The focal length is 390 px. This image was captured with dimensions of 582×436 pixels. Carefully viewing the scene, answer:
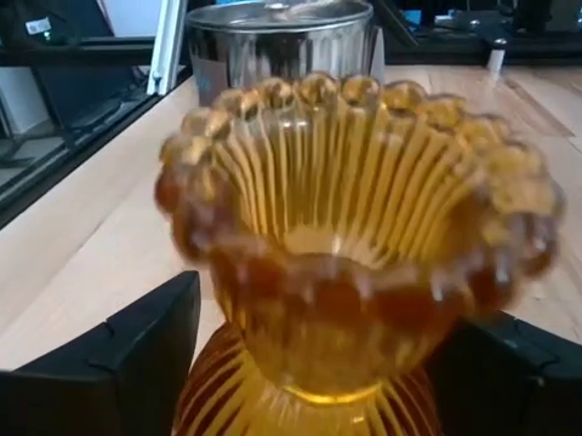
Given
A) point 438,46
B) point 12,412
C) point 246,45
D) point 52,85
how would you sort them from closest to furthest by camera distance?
point 12,412 < point 246,45 < point 438,46 < point 52,85

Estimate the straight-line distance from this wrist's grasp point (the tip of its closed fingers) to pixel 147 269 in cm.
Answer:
8.8

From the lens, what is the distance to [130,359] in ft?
0.198

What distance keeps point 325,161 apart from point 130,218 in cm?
13.2

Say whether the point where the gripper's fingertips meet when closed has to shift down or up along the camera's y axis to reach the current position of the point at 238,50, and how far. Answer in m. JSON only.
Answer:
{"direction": "up", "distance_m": 0.077}

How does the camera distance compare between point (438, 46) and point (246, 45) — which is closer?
point (246, 45)

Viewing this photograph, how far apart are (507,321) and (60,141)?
2.427 m

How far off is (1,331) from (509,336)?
0.536ft

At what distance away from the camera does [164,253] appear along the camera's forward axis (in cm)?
17.7

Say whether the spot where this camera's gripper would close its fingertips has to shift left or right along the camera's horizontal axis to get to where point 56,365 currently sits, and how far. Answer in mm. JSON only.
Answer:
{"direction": "left", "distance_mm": 38}

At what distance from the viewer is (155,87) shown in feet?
1.219

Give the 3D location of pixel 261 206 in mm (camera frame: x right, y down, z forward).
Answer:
(-8, -3, 106)

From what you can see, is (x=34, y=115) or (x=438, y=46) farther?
(x=34, y=115)

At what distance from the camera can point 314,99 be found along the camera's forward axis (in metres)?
0.103

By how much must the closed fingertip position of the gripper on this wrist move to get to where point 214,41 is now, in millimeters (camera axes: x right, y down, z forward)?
(-31, -82, 30)

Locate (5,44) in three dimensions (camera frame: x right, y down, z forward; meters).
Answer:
(-0.333, -0.203, 0.434)

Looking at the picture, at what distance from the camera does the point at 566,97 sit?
0.327 metres

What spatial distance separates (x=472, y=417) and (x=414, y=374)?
0.56 inches

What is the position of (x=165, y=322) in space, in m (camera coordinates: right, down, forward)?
(-0.024, 0.020, 0.075)

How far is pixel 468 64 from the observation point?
41.0 cm

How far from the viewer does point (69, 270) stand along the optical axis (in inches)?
6.57

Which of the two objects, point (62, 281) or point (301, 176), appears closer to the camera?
point (301, 176)

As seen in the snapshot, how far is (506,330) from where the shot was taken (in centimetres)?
7.3

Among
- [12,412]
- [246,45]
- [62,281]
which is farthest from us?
[62,281]

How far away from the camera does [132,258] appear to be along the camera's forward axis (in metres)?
0.174

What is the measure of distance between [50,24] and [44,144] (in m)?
1.889

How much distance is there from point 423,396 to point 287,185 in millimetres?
60
